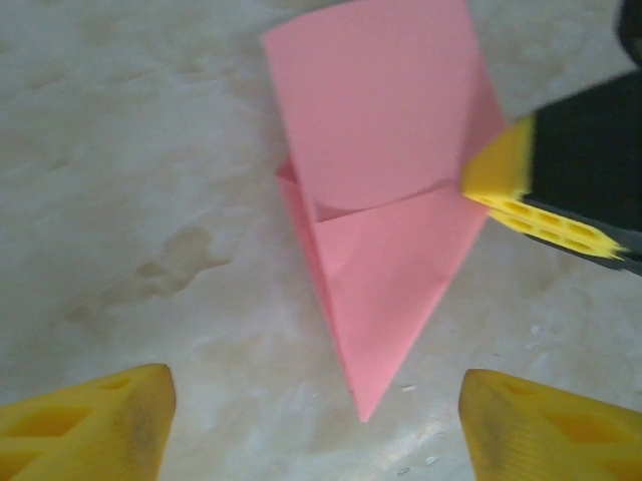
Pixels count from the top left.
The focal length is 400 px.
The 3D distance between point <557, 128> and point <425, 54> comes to 7.8cm.
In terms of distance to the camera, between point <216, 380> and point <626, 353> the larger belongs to point <626, 353>.
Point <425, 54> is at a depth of 19.0cm.
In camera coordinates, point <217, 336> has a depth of 19.7cm.
